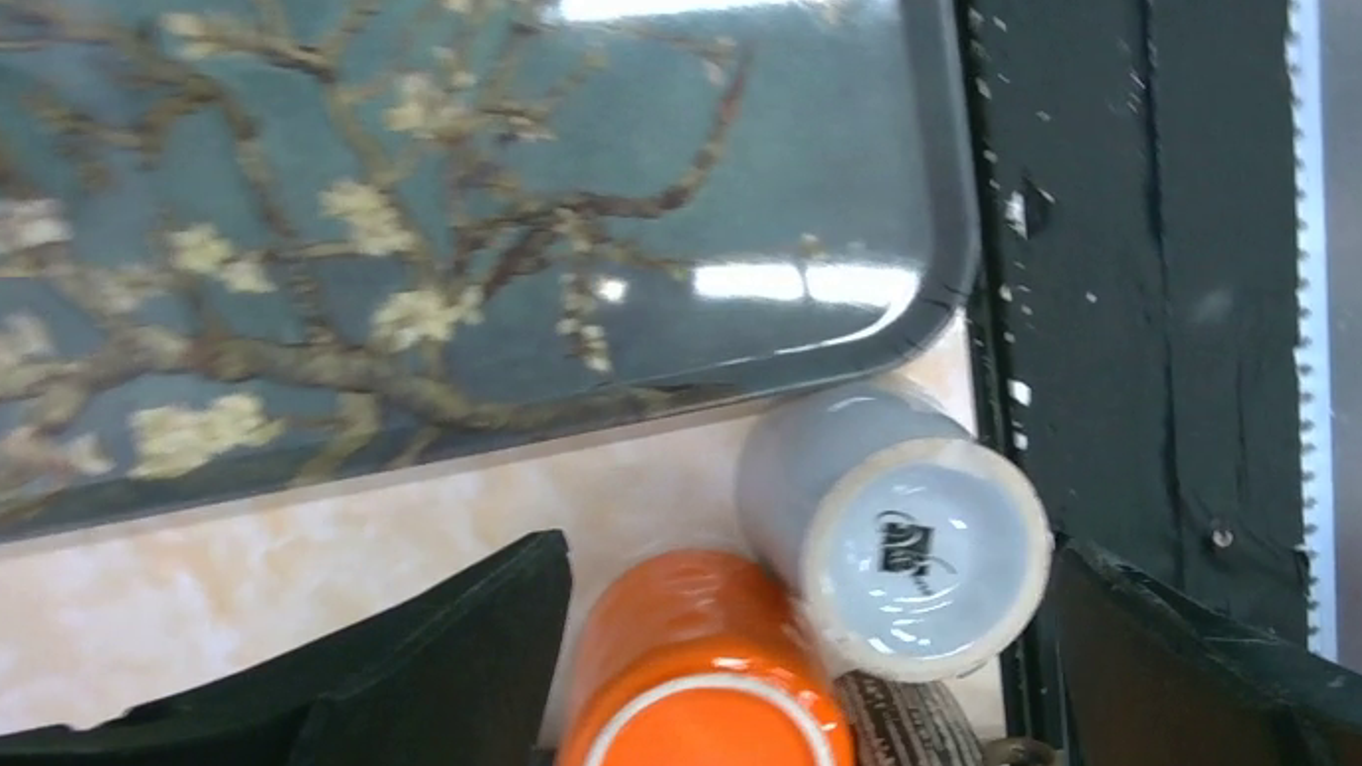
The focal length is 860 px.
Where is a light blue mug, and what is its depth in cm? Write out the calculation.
Pixel: (891, 515)
Edge pixels: (799, 595), (990, 450)
Apparent size = sqrt((990 - 799)**2 + (595 - 450)**2) = 240 px
Physical size ~ 6.1 cm
Depth = focal length * physical size / apparent size = 860 * 6.1 / 240 = 21.9 cm
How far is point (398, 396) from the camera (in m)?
0.28
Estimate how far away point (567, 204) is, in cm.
27.7
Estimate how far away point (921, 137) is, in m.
0.29
